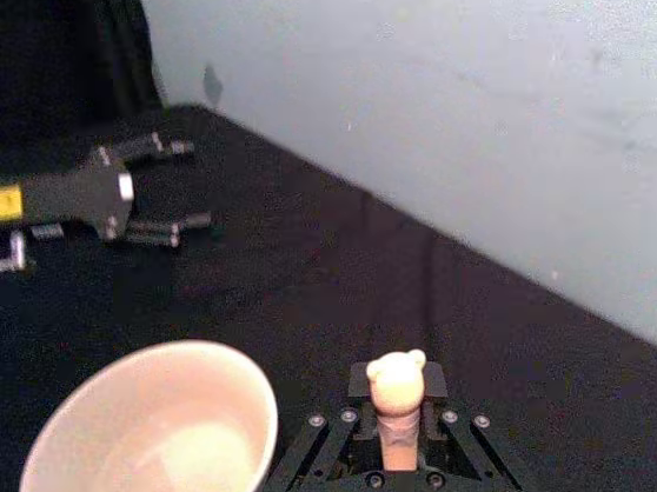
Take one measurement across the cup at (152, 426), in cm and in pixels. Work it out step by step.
Physical size ≈ 13.2 cm
Edge pixels: (45, 426), (277, 426)
Apparent size = 277 − 45 = 232 px
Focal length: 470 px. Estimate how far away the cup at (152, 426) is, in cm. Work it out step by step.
Depth = focal length × physical size ÷ apparent size = 470 × 13.2 ÷ 232 = 26.7 cm
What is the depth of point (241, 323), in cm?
42.0
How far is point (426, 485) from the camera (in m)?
0.096
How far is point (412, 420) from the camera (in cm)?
14.3
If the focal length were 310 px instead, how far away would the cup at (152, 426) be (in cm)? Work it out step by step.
Depth = focal length × physical size ÷ apparent size = 310 × 13.2 ÷ 232 = 17.6 cm
